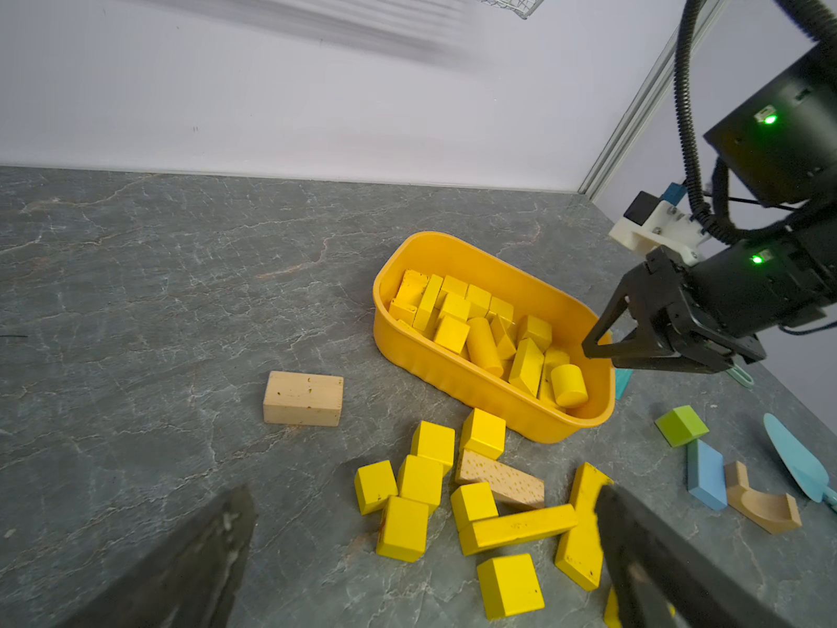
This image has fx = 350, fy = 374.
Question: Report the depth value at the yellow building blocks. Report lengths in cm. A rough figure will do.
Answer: 23 cm

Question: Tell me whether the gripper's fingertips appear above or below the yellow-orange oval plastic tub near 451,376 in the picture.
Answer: below

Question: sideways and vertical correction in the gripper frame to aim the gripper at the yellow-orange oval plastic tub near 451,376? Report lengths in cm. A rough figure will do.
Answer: 3 cm to the right, 11 cm down

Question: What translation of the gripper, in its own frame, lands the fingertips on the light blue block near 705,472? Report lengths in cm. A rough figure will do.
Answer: 29 cm to the right, 21 cm down, 19 cm forward

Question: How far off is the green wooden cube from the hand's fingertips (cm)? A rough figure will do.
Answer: 41 cm

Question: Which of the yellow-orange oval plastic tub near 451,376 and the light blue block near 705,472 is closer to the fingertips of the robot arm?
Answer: the yellow-orange oval plastic tub

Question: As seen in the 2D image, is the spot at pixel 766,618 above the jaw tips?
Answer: no

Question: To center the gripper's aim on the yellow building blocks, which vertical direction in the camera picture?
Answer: down

